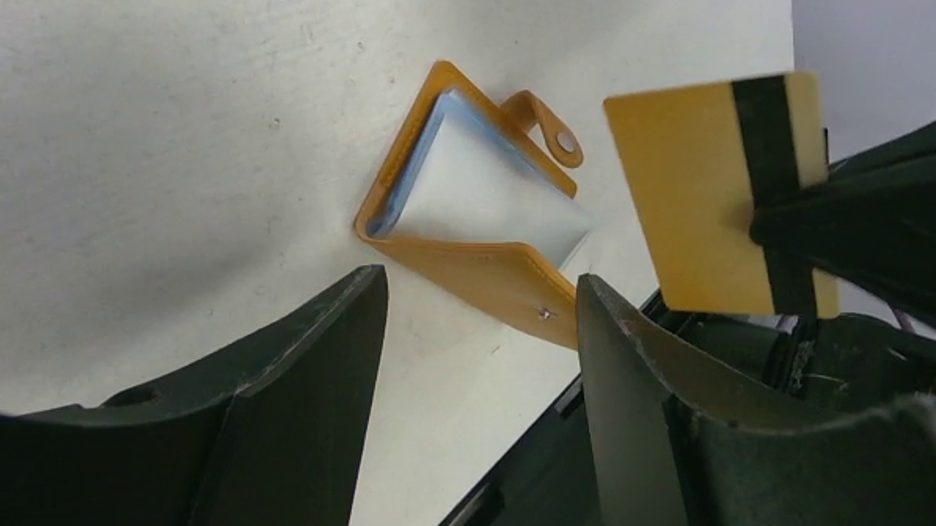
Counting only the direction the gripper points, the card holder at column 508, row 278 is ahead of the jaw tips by 3cm.
